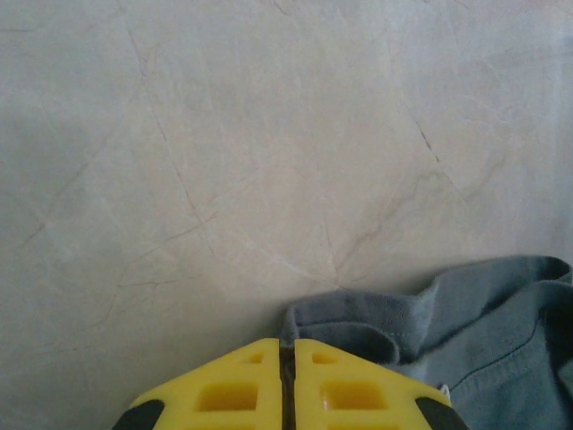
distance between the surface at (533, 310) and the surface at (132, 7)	8.6 inches.
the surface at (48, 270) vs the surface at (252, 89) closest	The surface at (48, 270).
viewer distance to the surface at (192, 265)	3.6 inches.
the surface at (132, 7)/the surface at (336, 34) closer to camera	The surface at (132, 7).
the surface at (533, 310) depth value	7.5 inches.
